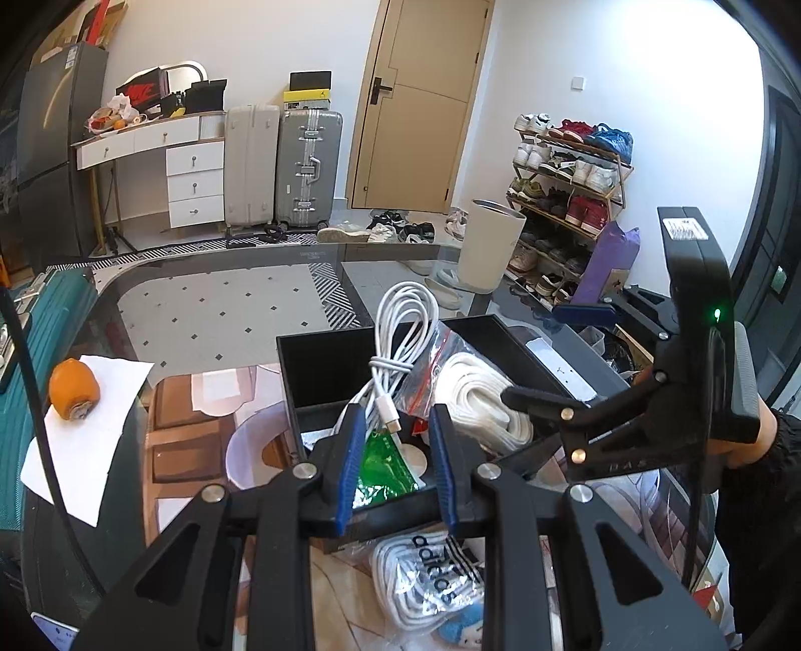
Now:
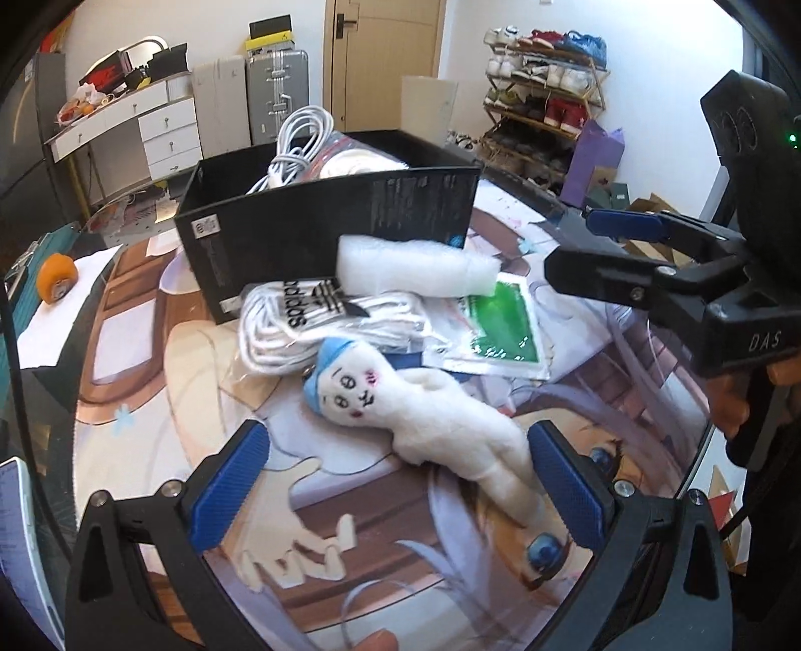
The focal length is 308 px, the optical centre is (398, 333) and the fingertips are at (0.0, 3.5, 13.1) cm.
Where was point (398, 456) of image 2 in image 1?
out of view
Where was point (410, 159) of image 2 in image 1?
[509, 369]
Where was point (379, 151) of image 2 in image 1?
[482, 357]
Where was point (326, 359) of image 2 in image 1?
[472, 620]
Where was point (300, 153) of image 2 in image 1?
[407, 357]
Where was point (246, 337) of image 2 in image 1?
[396, 604]
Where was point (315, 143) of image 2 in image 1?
[419, 338]
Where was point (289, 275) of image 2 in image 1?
[411, 523]
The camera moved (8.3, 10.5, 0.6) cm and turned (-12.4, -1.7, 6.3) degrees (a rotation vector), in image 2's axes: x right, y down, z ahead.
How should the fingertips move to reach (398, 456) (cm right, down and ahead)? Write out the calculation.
Same point in image 1: out of view, so can't triangulate
Estimated depth ≈ 12.4 cm
Right of the camera ≈ 0.0 cm
Down from the camera ≈ 5.3 cm
Offset = (right, down, depth) − fingertips = (0.0, 5.3, 12.4) − (0.0, 3.5, 13.1) = (0.0, 1.8, -0.7) cm
Between the fingers? maybe
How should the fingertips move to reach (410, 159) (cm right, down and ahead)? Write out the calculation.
Same point in image 1: (509, 369)
Lens distortion: too large to triangulate
Estimated depth ≈ 22.3 cm
Right of the camera ≈ 1.0 cm
Down from the camera ≈ -14.1 cm
Offset = (right, down, depth) − fingertips = (1.0, -14.1, 22.3) − (0.0, 3.5, 13.1) = (1.0, -17.6, 9.2) cm
Between the fingers? no
